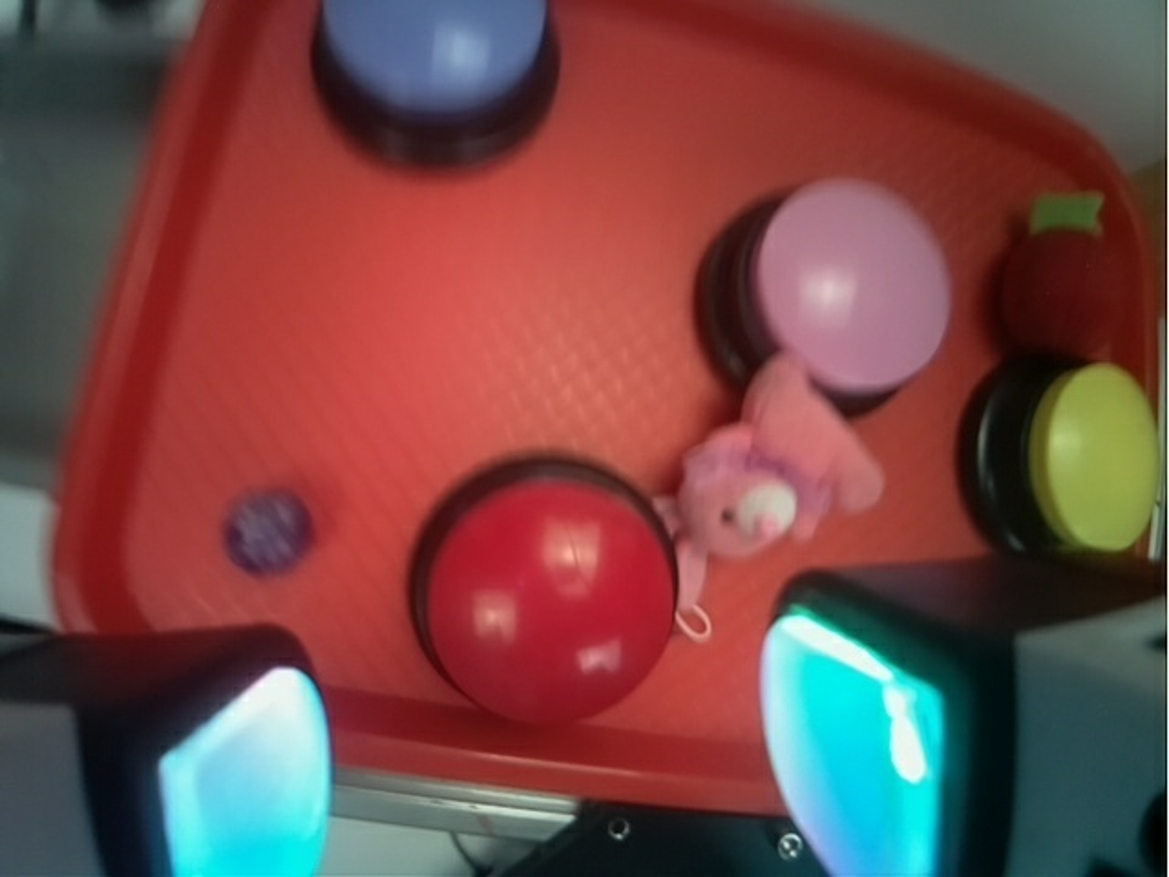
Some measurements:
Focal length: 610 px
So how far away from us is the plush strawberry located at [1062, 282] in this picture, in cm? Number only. 20.3
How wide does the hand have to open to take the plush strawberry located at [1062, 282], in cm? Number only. 3.9
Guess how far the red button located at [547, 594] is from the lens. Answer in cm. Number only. 15.9
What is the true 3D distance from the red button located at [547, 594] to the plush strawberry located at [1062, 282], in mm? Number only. 215
